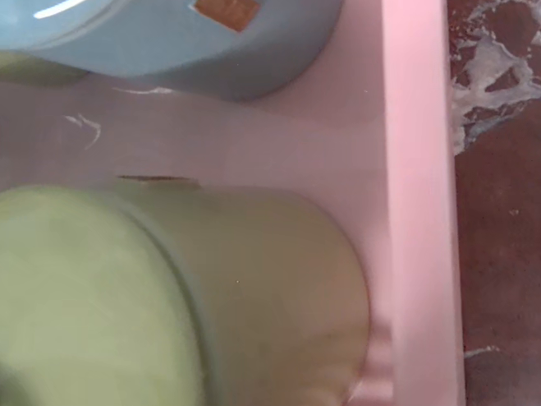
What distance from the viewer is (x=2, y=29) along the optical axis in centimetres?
12.4

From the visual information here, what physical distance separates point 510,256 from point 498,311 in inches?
0.63

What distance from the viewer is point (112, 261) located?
110 millimetres

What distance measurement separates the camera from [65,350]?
0.359ft

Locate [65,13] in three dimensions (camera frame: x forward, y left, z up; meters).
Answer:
(0.118, 0.036, 0.034)

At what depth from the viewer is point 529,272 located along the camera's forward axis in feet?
0.516

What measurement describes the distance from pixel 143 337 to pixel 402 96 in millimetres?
57

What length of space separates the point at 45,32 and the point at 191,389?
6.8 centimetres

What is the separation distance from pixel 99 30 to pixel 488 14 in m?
0.110

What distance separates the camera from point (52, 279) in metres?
0.112

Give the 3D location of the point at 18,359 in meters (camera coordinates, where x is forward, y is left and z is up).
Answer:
(0.112, 0.038, -0.023)

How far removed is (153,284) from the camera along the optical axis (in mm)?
108

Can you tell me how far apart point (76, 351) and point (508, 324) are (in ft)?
0.376

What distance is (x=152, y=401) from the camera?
0.105 metres

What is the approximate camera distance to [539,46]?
0.153 metres

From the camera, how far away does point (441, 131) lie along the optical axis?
86 millimetres

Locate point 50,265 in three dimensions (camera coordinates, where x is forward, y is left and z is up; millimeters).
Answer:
(113, 35, -9)
